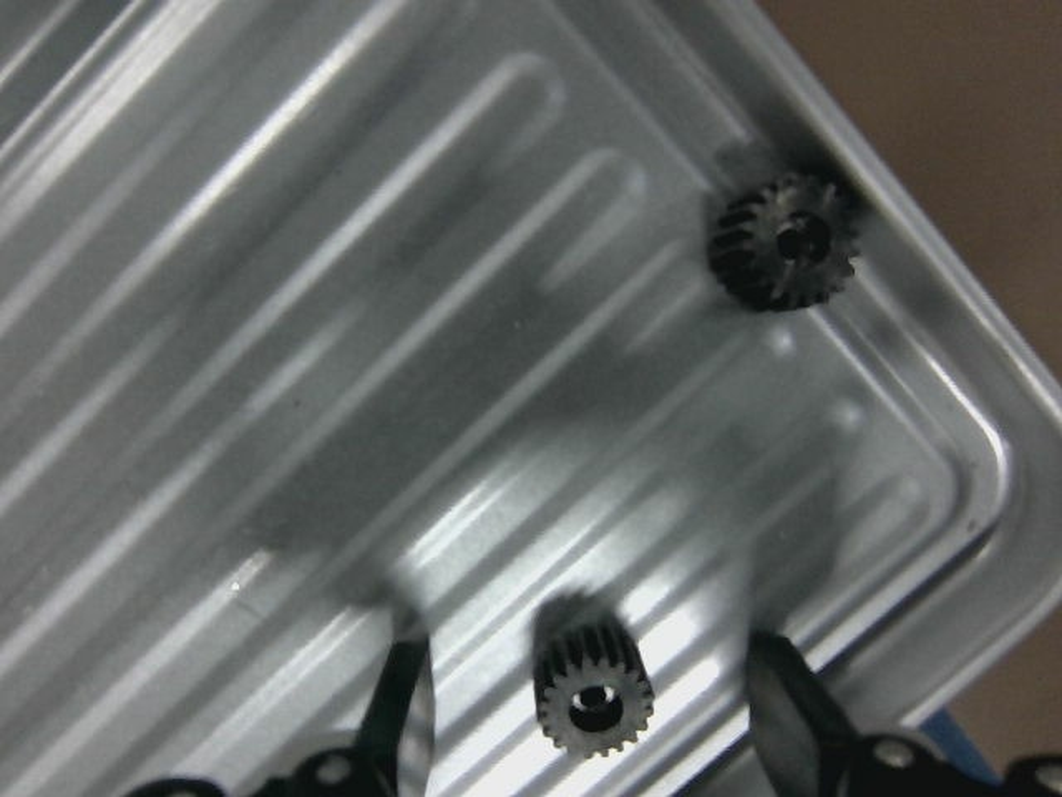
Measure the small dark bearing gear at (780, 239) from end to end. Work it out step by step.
Real span ≈ 2.0 cm
Edge pixels: (756, 192), (813, 303)
Apparent span = sqrt((813 - 756)^2 + (303 - 192)^2) = 125 px
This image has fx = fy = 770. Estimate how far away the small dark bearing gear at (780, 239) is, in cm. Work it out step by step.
Distance = focal length * real span / apparent span = 770 * 2.0 / 125 = 12.3 cm
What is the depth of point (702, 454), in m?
0.14
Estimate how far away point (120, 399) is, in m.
0.13
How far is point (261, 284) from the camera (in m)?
0.13
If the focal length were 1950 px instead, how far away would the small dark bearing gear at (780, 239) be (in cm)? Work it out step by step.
Distance = focal length * real span / apparent span = 1950 * 2.0 / 125 = 31.2 cm
